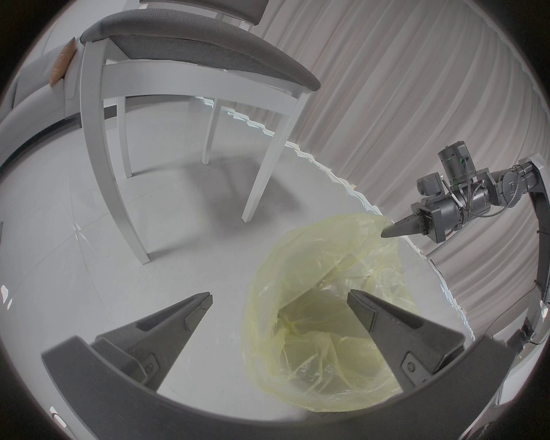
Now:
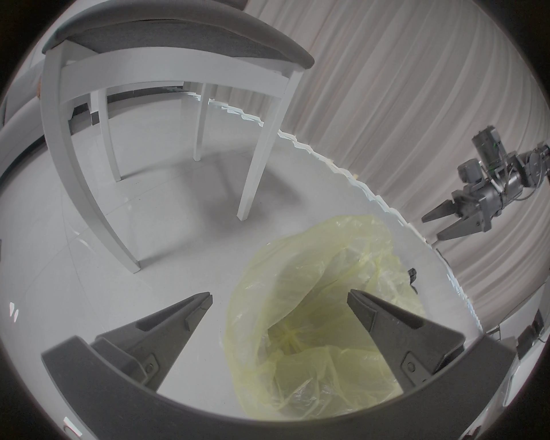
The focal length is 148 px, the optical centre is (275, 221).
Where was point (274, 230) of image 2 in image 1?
[276, 233]
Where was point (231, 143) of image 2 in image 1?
[237, 149]
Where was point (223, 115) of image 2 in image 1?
[229, 120]
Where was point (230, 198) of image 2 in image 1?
[235, 201]
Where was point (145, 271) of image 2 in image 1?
[154, 263]
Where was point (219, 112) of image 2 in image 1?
[225, 117]
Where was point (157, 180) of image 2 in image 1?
[167, 179]
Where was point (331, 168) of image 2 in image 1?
[330, 178]
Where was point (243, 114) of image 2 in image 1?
[248, 120]
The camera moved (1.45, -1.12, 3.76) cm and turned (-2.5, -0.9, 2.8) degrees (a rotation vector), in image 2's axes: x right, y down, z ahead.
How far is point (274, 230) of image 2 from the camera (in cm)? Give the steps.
In image 1: (276, 233)
Lens distortion: small
With the camera's turn undone = (276, 233) rotated by (2.5, 0.9, -2.8) degrees = (279, 226)
Parallax in x = 279 − 274 = 5 px, too small to triangulate
Depth ≈ 49.7 cm
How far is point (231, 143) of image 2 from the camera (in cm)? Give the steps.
In image 1: (237, 149)
Lens distortion: too large to triangulate
Depth ≈ 79.7 cm
